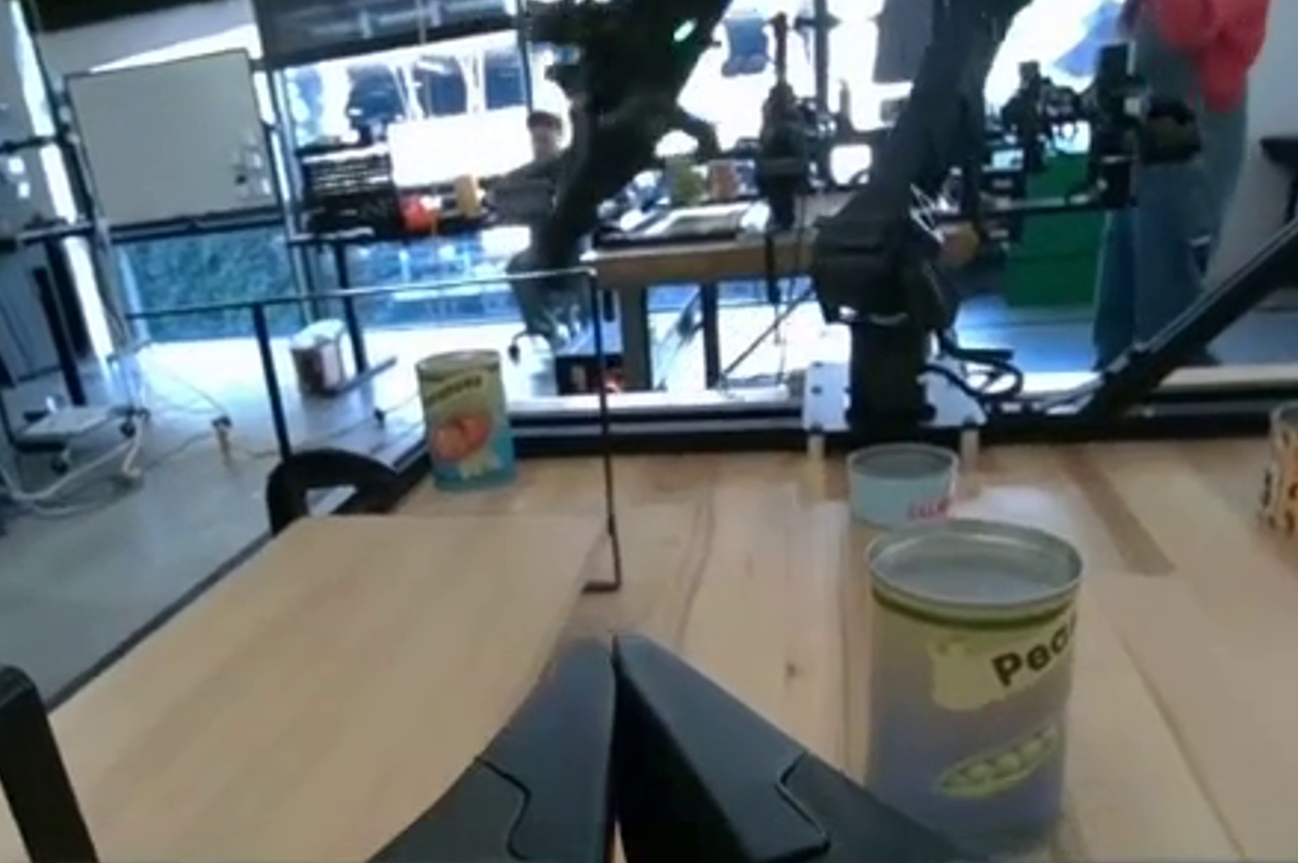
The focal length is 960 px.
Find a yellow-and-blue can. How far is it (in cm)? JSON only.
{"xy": [459, 379], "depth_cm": 70.4}
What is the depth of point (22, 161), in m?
4.00
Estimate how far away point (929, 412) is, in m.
0.70
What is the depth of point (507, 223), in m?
3.83
